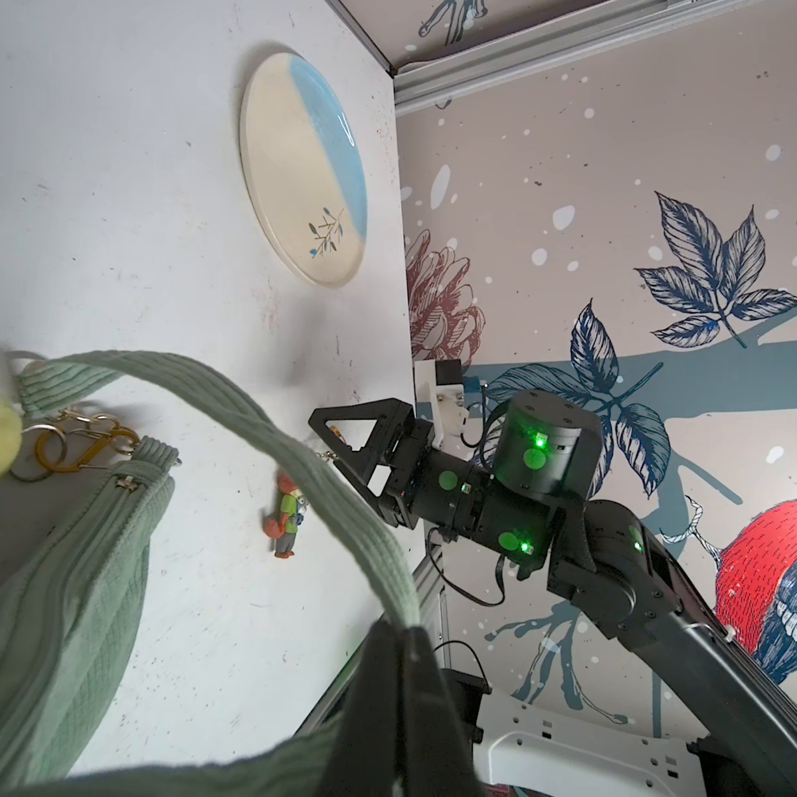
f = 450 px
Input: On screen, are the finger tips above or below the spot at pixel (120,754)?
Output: above
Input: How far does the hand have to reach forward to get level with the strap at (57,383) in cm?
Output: about 14 centimetres
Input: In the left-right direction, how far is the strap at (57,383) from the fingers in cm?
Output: 18 centimetres to the left
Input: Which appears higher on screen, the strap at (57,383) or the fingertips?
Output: the strap at (57,383)
